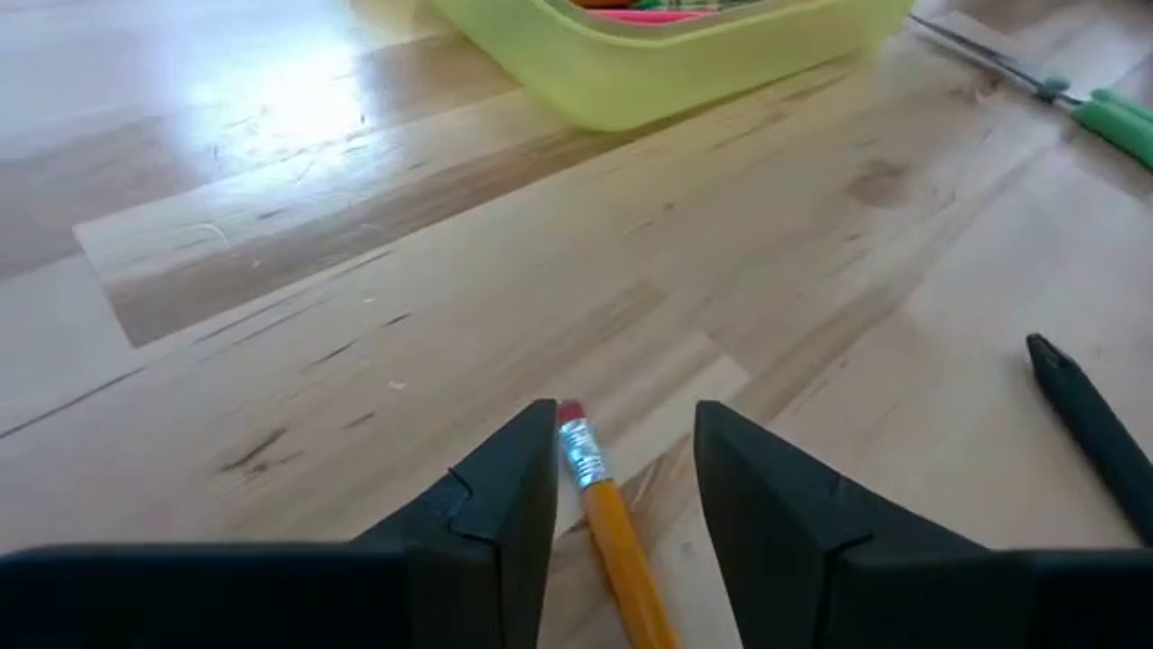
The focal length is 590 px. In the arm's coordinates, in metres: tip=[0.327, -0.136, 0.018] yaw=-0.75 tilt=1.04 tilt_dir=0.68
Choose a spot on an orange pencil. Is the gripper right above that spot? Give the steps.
Orange pencil: pixel (609, 525)
Going straight down, the gripper lands at: (604, 479)
Offset right in the picture ≈ 0.001 m
Offset up in the picture ≈ -0.010 m
Picture right, in the arm's axes = (cos(yaw), sin(yaw)) = (cos(-0.75), sin(-0.75)) = (0.732, -0.682)
Picture up, in the arm's axes = (-sin(yaw), cos(yaw)) = (0.682, 0.732)
Move = offset right * picture right + offset up * picture up = 0.001 * (0.732, -0.682) + (-0.010) * (0.682, 0.732) = (-0.006, -0.008) m
Target = tip + move = (0.327, -0.136) + (-0.006, -0.008) = (0.321, -0.144) m
Length of the move = sqrt((-0.006)^2 + (-0.008)^2) = 0.010 m
Lined up (within 0.02 m)? 0.010 < 0.02, so yes
